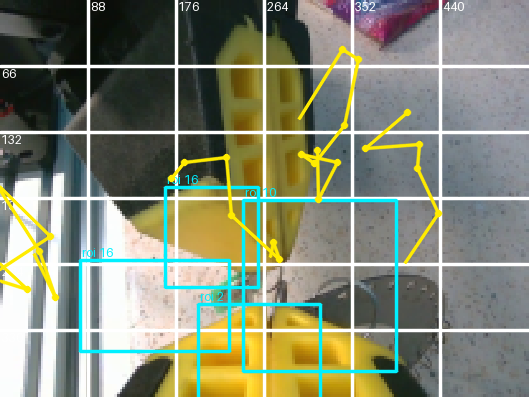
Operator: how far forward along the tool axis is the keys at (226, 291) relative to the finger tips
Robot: 1.4 cm
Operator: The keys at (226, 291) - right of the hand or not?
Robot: no
